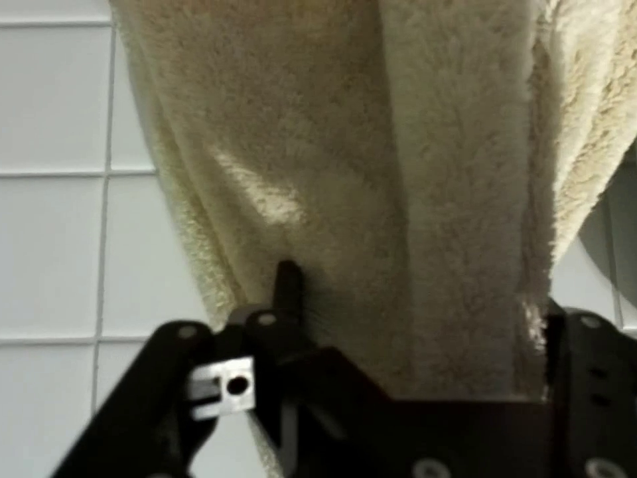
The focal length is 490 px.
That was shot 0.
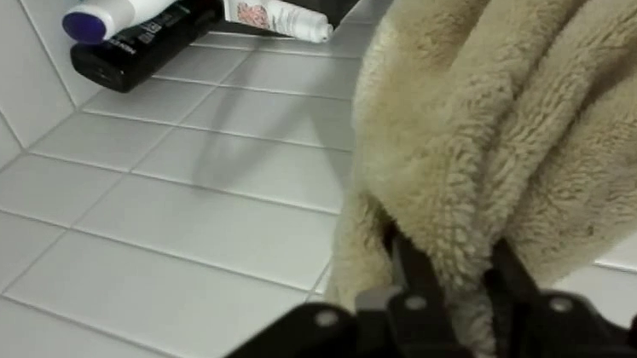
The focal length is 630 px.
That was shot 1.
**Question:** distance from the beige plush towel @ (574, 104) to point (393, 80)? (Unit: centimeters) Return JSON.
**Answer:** {"result_cm": 5.2}

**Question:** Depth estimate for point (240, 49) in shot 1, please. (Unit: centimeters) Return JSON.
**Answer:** {"result_cm": 70.8}

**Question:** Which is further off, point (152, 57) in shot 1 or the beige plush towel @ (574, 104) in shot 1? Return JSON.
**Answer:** {"result": "point (152, 57) in shot 1"}

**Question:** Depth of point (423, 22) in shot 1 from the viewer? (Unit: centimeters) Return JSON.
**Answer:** {"result_cm": 18.2}

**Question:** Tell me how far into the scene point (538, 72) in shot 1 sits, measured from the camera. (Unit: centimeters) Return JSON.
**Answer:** {"result_cm": 15.7}

